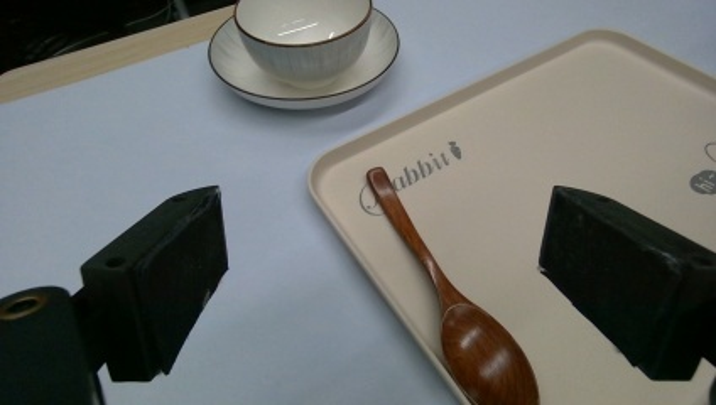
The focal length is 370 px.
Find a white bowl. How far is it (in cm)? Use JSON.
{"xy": [331, 22], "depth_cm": 34.3}
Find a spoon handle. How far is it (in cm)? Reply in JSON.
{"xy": [451, 297], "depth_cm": 21.9}
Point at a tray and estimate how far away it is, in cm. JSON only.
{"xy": [590, 120], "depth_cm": 32.5}
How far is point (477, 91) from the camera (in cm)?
34.0
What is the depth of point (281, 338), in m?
0.217
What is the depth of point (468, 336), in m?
0.200
